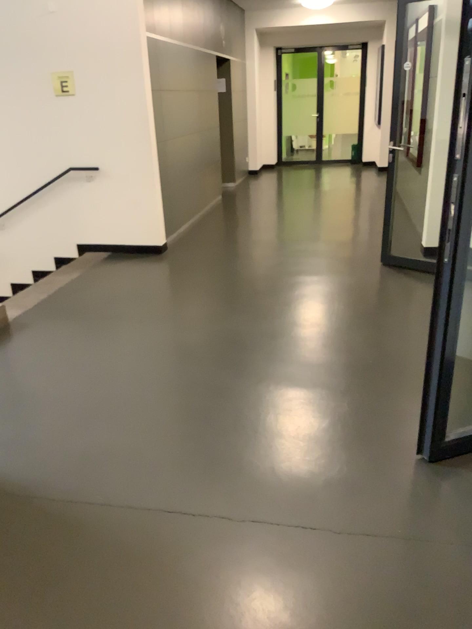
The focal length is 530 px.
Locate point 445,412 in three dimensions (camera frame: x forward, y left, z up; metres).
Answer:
(2.19, -0.88, -0.44)

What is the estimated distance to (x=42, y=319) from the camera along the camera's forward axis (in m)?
4.00

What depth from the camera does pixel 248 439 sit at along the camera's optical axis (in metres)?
2.46

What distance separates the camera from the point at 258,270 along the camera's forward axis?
4.92 m

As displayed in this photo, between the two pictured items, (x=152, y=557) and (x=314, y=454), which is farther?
(x=314, y=454)

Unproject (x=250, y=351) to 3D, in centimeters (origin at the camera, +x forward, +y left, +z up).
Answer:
(334, -10, -28)

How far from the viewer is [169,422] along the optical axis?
8.60 feet

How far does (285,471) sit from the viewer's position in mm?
2232

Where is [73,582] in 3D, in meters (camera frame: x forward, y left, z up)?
(1.76, 0.54, -0.92)

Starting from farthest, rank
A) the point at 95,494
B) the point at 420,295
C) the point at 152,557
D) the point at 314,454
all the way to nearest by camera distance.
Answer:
the point at 420,295, the point at 314,454, the point at 95,494, the point at 152,557

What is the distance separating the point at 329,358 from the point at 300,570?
1.59 metres

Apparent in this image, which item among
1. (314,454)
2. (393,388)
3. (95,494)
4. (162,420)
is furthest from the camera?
(393,388)

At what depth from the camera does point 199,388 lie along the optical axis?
2934mm

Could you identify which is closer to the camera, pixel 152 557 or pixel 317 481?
pixel 152 557

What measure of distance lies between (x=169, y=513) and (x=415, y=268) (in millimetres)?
3443

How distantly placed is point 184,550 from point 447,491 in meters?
1.05

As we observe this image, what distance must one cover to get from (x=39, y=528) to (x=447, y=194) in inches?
76.6

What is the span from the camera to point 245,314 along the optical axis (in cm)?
392

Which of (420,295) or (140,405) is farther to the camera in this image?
(420,295)

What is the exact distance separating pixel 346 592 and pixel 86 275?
3905mm

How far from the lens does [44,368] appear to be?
3229 mm

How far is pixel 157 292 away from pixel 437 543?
309 centimetres

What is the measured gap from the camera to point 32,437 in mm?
2537
